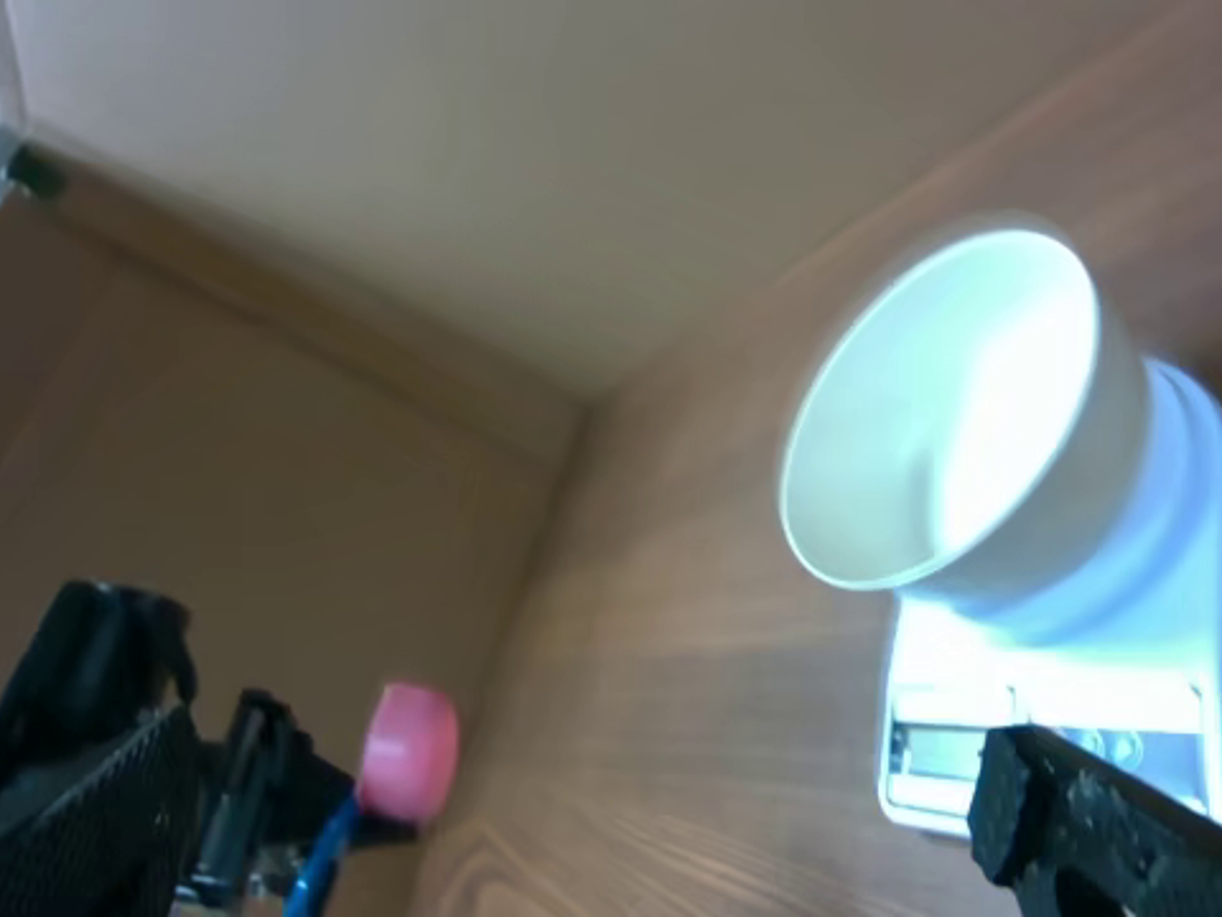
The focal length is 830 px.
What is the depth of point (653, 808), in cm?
57.8
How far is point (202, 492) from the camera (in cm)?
94.9
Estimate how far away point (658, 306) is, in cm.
91.6
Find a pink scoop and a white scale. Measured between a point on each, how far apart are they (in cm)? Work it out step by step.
Pink scoop: at (413, 737), depth ≈ 40.5 cm
White scale: at (1103, 661), depth ≈ 31.1 cm
Difference in the image plane ≈ 28.9 cm
Depth difference = 40.5 - 31.1 = 9.4 cm
Total distance = √(difference in the image plane² + depth difference²) = √(28.9² + 9.4²) = 30.4 cm
